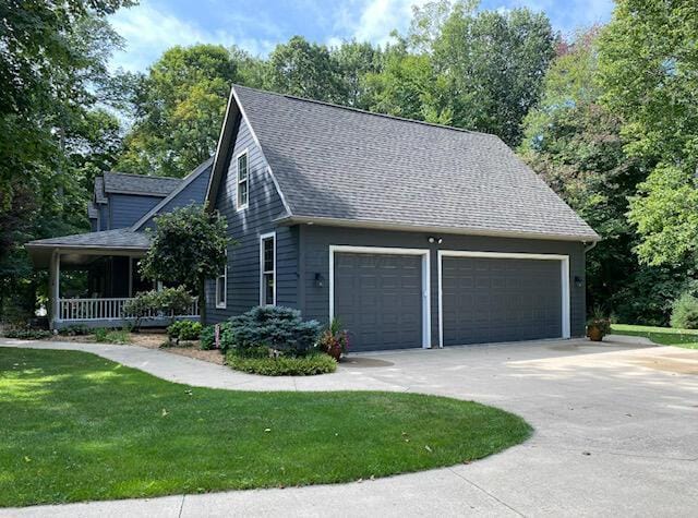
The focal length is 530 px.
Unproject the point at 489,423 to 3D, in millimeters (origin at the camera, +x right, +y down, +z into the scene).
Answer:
(1445, 1698, 5453)

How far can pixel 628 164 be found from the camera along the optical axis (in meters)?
22.8

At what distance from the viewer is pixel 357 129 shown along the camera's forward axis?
49.1 ft

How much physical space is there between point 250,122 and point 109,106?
2456 cm

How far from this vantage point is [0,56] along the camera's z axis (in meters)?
9.38

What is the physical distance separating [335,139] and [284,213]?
3541mm

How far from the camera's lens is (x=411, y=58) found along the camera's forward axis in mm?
34219

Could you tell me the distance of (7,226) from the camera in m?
18.9

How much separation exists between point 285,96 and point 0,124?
796 cm

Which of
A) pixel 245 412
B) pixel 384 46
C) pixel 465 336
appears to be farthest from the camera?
pixel 384 46

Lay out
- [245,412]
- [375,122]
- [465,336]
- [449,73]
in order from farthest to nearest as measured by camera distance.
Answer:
[449,73] > [375,122] > [465,336] > [245,412]

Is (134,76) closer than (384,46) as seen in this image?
Yes

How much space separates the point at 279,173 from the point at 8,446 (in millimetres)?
7968

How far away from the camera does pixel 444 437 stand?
16.1 feet

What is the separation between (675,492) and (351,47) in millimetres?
40679

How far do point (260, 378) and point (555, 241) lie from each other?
31.4 ft

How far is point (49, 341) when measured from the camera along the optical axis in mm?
14586

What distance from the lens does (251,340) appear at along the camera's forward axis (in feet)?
32.1

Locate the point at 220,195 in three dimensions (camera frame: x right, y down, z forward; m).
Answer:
(-3.96, -1.96, 16.36)

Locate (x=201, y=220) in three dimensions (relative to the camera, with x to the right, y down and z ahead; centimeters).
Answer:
(-360, -93, 1287)

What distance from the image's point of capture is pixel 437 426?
529cm

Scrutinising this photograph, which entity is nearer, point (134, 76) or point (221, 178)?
point (221, 178)

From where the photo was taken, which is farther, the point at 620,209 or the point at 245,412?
the point at 620,209
